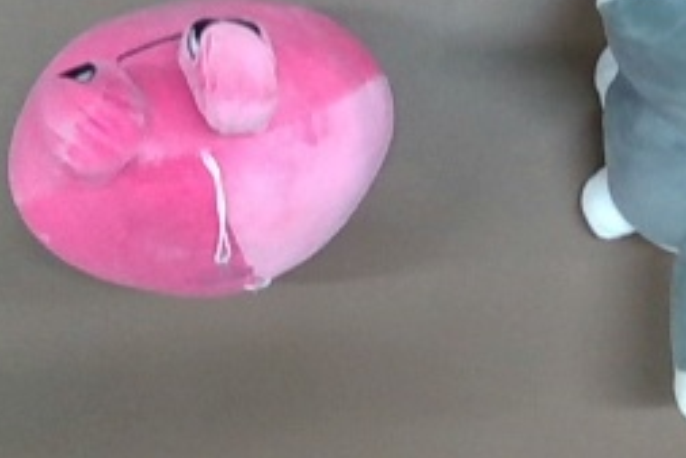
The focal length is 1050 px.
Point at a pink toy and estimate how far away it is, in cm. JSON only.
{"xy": [202, 142], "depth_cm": 44.2}
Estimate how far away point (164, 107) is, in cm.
43.6
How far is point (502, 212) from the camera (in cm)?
60.8
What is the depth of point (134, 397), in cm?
61.7
